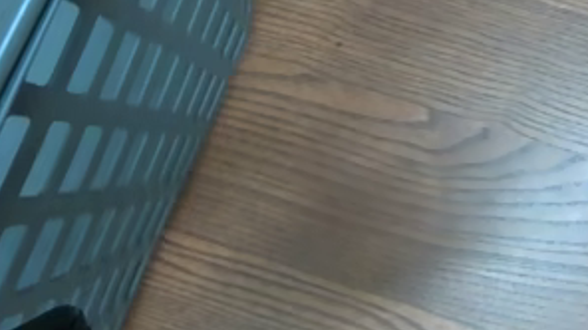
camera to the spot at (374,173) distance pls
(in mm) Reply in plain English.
418 mm or so.

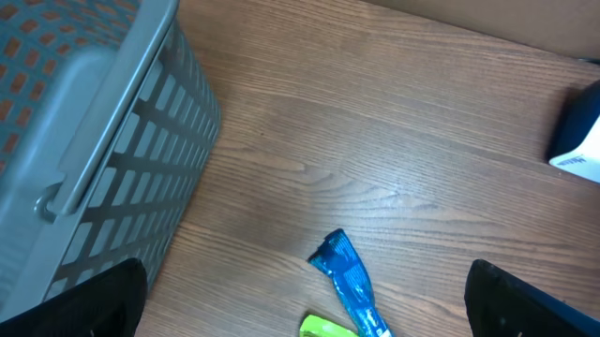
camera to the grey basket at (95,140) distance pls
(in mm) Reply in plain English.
149 mm or so.

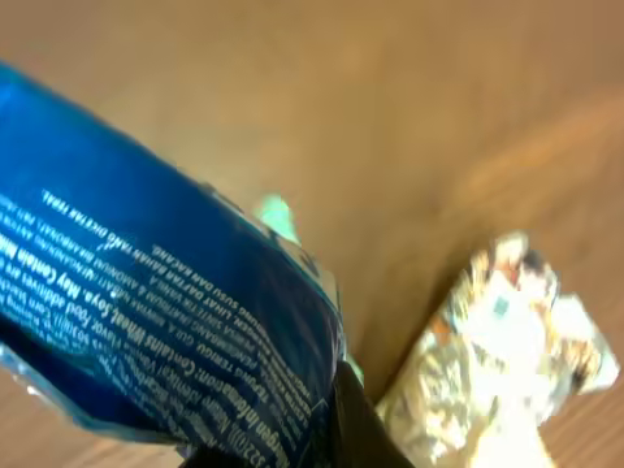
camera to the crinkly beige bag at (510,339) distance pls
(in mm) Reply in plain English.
263 mm or so.

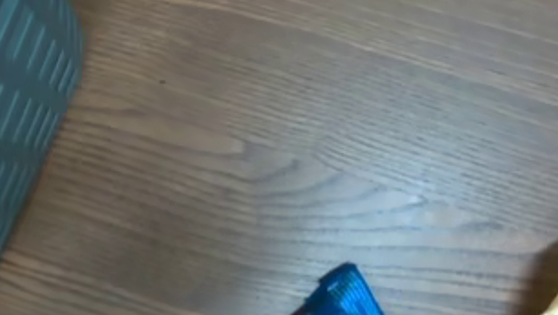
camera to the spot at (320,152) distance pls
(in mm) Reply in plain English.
424 mm or so.

